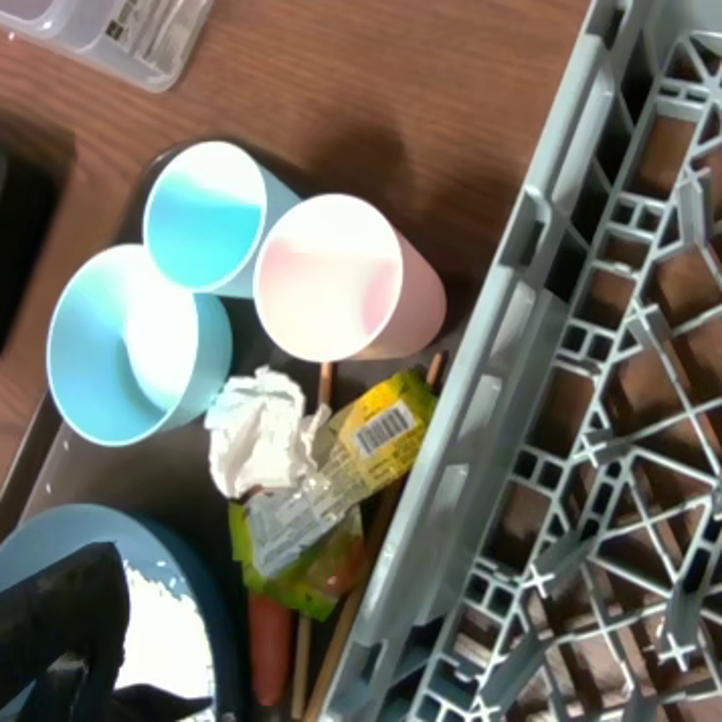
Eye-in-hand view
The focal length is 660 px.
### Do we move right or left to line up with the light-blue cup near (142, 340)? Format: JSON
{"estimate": "left"}

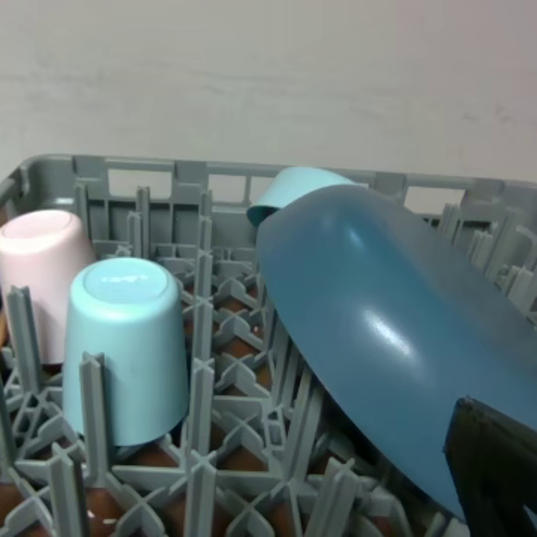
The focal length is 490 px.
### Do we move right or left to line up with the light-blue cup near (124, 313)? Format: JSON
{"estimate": "left"}

